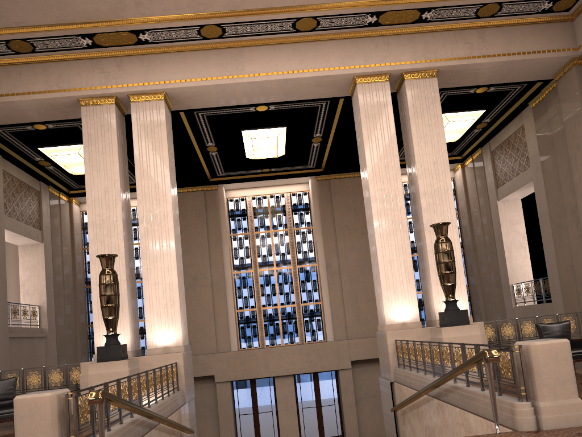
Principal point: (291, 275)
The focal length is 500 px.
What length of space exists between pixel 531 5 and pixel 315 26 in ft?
14.6

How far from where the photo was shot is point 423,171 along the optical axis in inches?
411

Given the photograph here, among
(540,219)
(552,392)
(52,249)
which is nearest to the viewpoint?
(552,392)

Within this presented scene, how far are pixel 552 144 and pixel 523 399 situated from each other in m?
9.37

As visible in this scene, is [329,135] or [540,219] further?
[329,135]

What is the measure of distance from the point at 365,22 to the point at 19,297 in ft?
46.6

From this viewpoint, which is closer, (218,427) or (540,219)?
(540,219)

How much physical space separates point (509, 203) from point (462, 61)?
6.16 m

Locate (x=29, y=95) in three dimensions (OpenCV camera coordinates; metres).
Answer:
(-5.33, -3.68, 10.20)

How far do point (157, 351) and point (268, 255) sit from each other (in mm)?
8254

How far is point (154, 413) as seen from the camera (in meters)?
6.34

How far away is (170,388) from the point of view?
9496mm

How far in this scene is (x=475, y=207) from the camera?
16854mm

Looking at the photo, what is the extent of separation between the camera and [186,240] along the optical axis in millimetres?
16889

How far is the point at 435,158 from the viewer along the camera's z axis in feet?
34.4

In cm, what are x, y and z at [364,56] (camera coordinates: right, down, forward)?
(153, -460, 1051)

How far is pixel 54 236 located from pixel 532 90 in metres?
14.1

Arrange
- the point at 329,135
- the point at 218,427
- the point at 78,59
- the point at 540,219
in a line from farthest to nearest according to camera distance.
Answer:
the point at 218,427 → the point at 329,135 → the point at 540,219 → the point at 78,59

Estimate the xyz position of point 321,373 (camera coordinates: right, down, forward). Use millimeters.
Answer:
(1031, 3243, 16672)

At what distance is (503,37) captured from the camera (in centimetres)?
1064

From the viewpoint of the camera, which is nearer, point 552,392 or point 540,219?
point 552,392

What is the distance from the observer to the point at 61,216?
52.9 ft

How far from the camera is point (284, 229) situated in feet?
58.0
